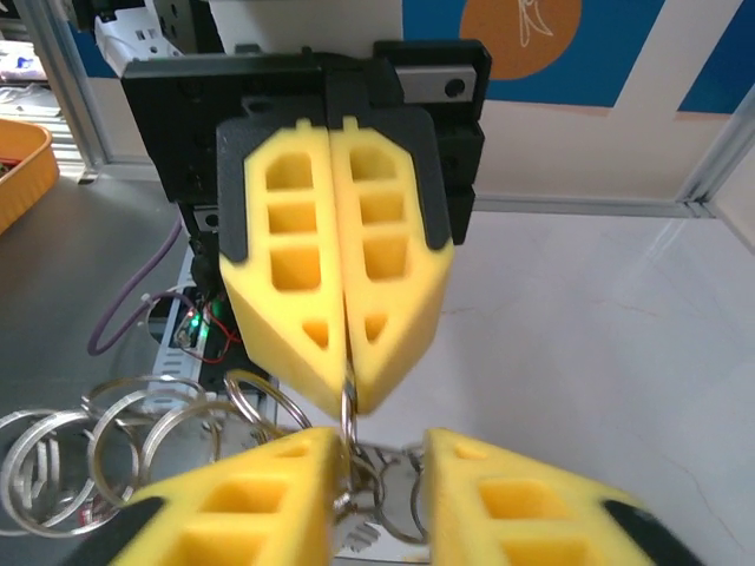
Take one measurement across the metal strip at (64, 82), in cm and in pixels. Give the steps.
True size ~ 4.6 cm
Endpoints: (52, 88), (86, 73)
Size in the image = sqrt((86 - 52)**2 + (88 - 73)**2) = 37 px
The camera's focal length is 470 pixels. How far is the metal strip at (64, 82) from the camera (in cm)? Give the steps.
Depth = focal length * true size / size in the image = 470 * 4.6 / 37 = 58.4 cm
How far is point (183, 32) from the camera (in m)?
0.23
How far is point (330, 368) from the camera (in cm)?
8.8
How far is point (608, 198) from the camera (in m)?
0.84
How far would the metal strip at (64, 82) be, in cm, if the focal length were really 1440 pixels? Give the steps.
Depth = focal length * true size / size in the image = 1440 * 4.6 / 37 = 179.0 cm
